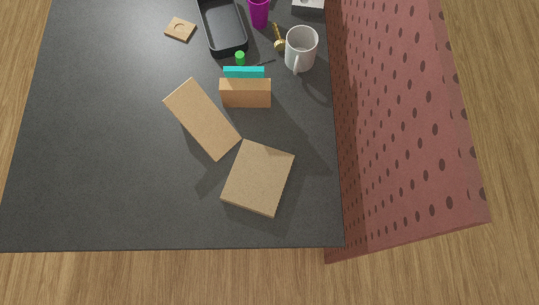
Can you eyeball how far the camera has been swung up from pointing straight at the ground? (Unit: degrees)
Approximately 20 degrees.

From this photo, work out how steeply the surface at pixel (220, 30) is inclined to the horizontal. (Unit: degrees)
Approximately 0 degrees.

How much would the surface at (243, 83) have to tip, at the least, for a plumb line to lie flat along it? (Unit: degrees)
Approximately 90 degrees.

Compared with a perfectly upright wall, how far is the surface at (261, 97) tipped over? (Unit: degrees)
Approximately 0 degrees.

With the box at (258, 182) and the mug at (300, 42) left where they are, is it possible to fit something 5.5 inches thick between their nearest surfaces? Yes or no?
Yes.

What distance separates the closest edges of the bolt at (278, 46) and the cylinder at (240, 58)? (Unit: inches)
Approximately 3.6 inches.

